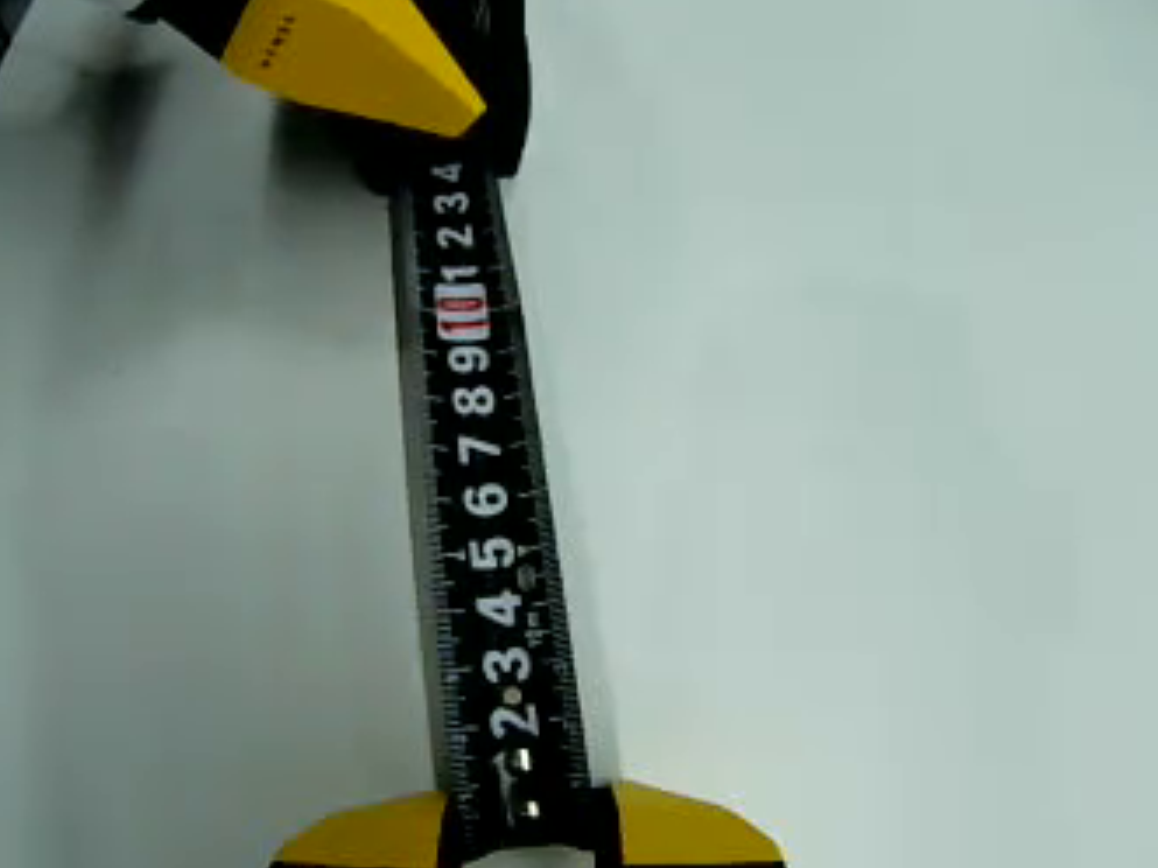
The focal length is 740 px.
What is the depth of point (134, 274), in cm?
17.5
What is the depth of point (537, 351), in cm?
16.2
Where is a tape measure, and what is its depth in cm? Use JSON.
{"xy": [495, 607], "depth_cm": 11.7}
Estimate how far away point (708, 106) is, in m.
0.188
